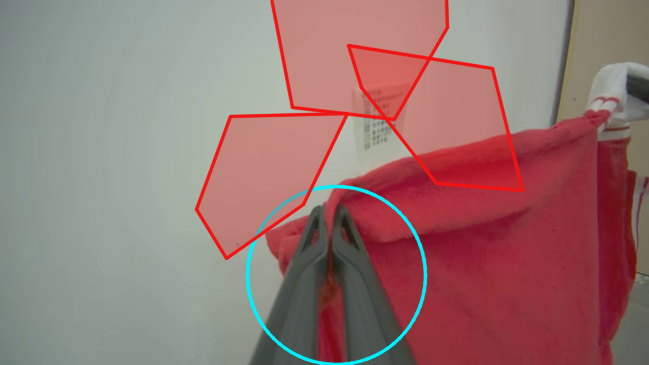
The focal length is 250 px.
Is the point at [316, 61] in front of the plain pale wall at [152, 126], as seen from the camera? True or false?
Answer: False.
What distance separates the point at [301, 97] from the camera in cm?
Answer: 40.0
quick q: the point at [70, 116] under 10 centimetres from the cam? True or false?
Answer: False.
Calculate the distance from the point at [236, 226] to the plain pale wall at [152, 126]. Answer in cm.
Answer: 16.2
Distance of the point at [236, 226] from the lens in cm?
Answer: 35.3
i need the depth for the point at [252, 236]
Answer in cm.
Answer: 36.8
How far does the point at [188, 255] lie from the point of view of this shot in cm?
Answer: 32.4
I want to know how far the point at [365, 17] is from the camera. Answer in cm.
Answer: 42.2
